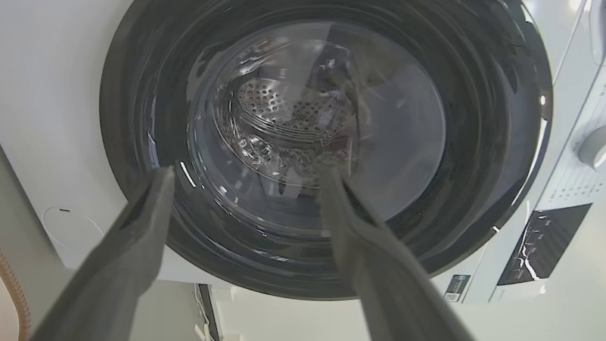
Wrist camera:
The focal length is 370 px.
Seen from the camera, of the surface at (41, 181) and the surface at (256, 80) the further one is the surface at (41, 181).
Looking through the camera, the surface at (544, 133) is about thirty-eight centimetres away.
The distance from the surface at (544, 133) to the surface at (41, 181) is sixty-four centimetres.
The z-distance from the camera to the surface at (230, 254) is fifty-four centimetres.
The estimated distance from the surface at (312, 224) to the surface at (230, 254) is thirteen centimetres.
Relative to the camera, the surface at (253, 312) is deeper than the surface at (197, 48) by one hundred eleven centimetres.
Seen from the camera, the surface at (312, 224) lies at a depth of fifty-three centimetres.
